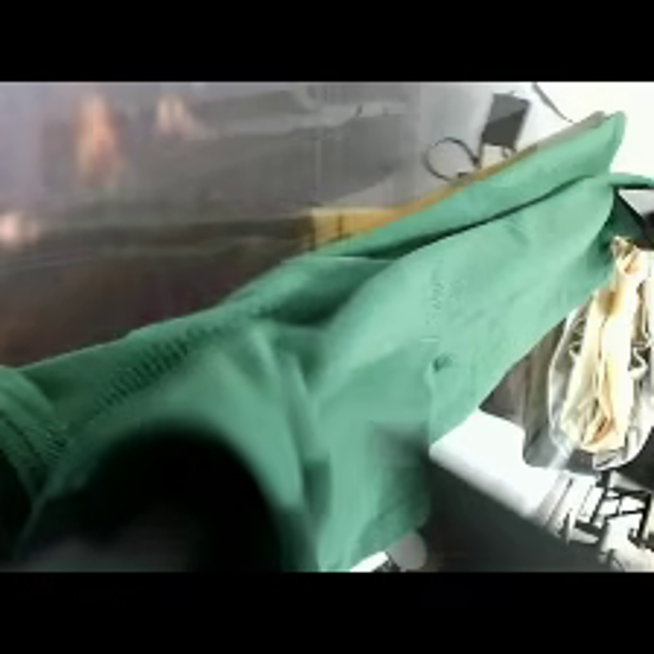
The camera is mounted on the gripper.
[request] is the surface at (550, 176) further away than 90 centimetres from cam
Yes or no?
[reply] No.
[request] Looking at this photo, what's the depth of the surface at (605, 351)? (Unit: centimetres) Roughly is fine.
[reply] It's roughly 89 centimetres from the lens.
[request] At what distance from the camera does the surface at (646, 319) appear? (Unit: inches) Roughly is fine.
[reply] Roughly 36 inches.
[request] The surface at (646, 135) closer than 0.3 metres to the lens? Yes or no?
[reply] No.
